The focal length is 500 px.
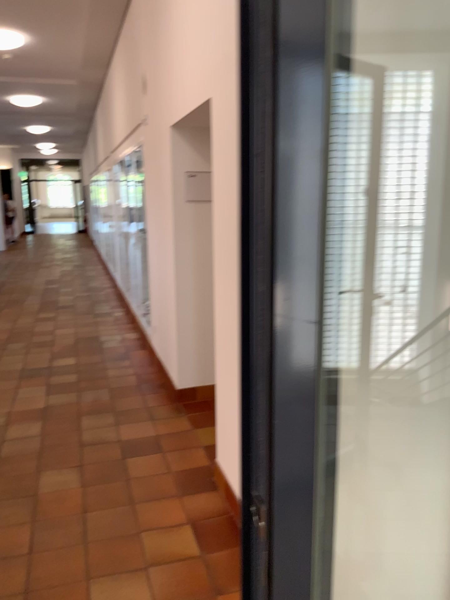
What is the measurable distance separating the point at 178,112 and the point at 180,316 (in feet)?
5.01

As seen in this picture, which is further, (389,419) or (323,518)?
(389,419)

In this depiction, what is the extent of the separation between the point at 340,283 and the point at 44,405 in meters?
3.33

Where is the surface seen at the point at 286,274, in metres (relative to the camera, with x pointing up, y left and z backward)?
(0.02, -0.08, -0.65)

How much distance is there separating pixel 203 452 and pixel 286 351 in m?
2.73

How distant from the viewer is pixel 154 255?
411cm

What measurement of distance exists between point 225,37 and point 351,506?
5.88ft

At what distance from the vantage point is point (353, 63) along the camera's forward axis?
1.12 meters

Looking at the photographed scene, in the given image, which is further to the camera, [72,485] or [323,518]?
[72,485]

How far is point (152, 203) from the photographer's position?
13.0 ft

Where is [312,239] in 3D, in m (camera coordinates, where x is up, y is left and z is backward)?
(0.07, -0.11, -0.61)

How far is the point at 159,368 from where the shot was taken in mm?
4660

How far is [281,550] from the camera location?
61 centimetres

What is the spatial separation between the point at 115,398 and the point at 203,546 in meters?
1.89

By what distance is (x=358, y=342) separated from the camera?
1159mm

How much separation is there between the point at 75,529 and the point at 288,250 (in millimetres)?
2360

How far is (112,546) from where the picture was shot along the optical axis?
236 centimetres

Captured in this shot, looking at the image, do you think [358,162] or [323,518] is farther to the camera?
[358,162]

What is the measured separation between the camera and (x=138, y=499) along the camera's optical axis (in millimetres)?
2730

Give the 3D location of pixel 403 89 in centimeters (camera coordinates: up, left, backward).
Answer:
(45, -39, -110)

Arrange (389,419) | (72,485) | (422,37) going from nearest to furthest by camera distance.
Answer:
(422,37) → (389,419) → (72,485)

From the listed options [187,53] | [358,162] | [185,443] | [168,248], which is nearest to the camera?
[358,162]

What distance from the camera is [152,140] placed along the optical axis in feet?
12.5
